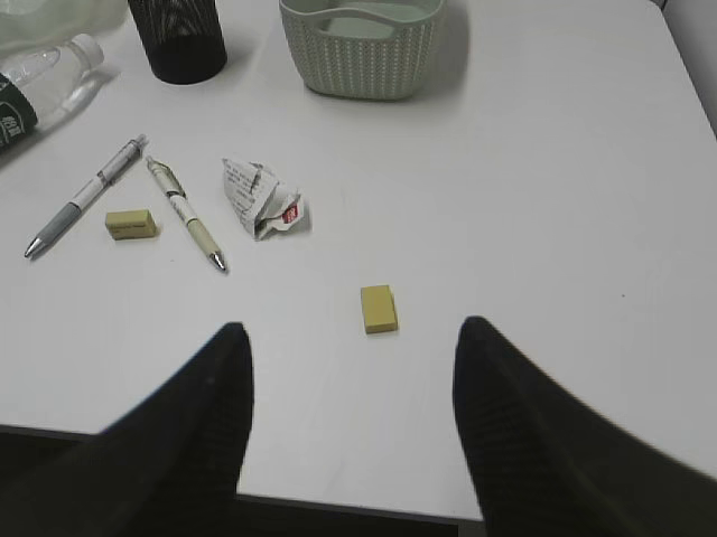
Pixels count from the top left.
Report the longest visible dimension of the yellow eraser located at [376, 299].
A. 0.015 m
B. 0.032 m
B.
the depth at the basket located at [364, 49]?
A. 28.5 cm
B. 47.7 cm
B.
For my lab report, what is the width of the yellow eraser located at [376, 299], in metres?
0.021 m
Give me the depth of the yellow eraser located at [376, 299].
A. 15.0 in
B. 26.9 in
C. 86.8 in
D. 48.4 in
A.
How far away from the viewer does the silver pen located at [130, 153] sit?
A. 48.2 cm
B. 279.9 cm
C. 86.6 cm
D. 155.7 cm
A.
